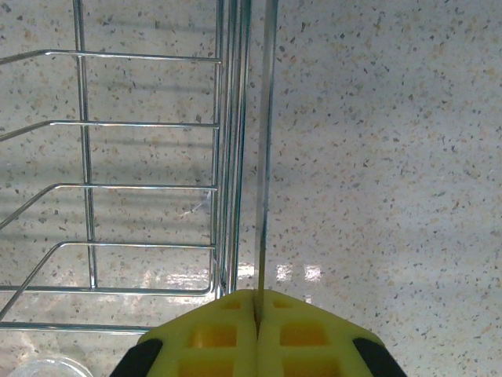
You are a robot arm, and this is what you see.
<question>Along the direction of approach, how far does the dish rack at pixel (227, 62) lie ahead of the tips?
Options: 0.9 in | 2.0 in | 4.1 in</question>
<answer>4.1 in</answer>
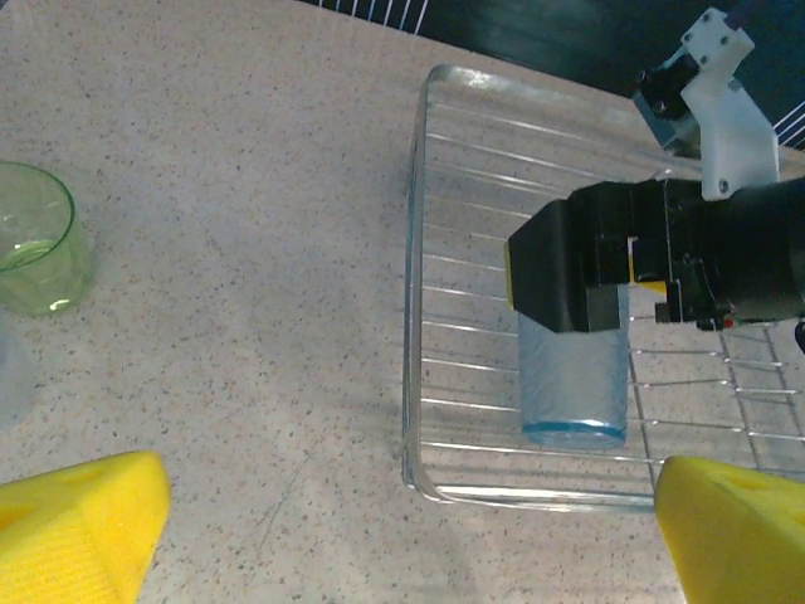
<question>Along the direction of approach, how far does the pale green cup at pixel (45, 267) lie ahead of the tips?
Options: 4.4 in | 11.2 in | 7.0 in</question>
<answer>7.0 in</answer>
